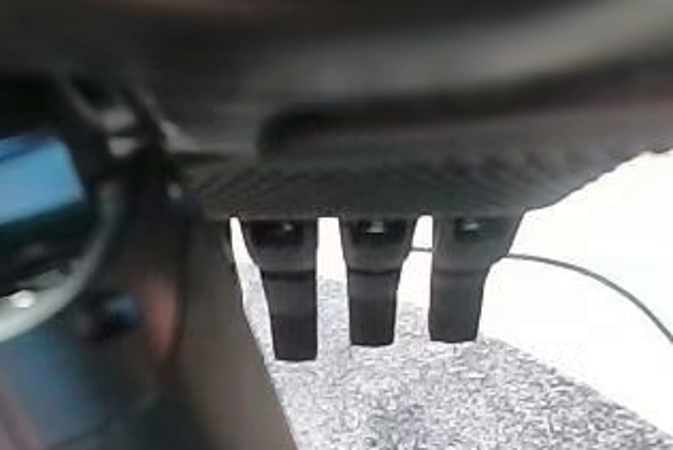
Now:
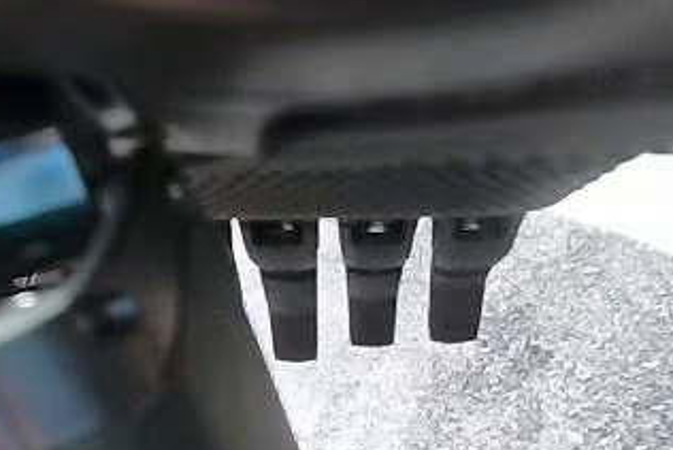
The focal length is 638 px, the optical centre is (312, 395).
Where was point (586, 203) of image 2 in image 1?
hidden
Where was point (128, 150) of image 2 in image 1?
on the gripper
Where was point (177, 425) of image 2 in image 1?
on the gripper
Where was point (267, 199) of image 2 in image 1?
on the gripper
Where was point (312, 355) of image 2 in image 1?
on the gripper
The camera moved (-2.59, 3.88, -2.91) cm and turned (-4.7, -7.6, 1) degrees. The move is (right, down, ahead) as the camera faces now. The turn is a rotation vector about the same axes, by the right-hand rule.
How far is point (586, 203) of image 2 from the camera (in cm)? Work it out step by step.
In image 1: hidden, so can't triangulate
Estimated depth ~ 52.3 cm
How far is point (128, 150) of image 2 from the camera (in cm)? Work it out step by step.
In image 1: it moves with the camera, so can't triangulate
Estimated depth ~ 5.7 cm
